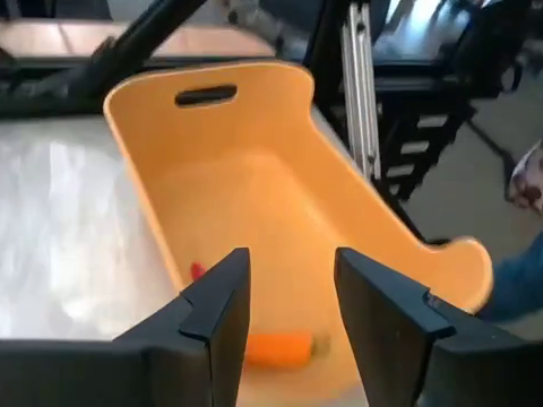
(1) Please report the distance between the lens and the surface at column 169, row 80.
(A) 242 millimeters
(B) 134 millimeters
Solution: A
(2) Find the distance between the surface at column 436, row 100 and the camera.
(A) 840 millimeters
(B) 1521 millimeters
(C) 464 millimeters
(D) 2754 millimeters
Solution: C
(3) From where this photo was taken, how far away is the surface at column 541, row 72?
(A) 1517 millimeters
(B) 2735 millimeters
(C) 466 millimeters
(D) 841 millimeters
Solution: B
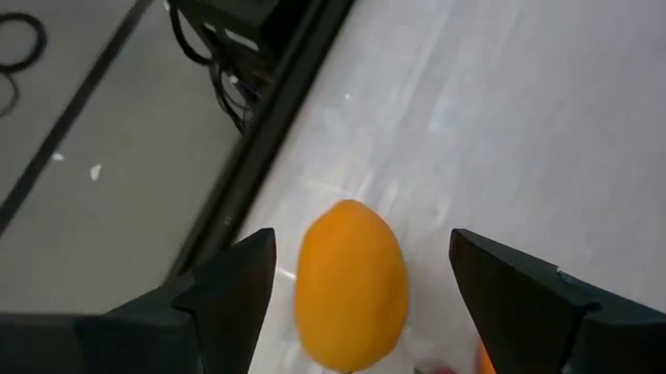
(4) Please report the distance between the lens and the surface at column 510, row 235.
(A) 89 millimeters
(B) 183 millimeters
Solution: B
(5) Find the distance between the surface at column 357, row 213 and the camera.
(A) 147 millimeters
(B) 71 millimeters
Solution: A
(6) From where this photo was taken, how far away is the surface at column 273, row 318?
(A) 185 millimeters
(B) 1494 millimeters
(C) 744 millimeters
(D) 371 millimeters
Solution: A
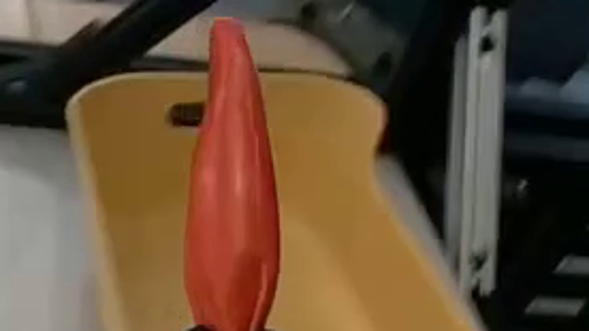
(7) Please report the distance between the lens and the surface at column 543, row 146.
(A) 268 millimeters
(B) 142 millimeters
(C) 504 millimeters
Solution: C
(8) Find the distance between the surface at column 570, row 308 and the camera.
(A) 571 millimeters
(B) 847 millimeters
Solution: A
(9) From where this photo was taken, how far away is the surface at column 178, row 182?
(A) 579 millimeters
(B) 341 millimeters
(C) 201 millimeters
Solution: B
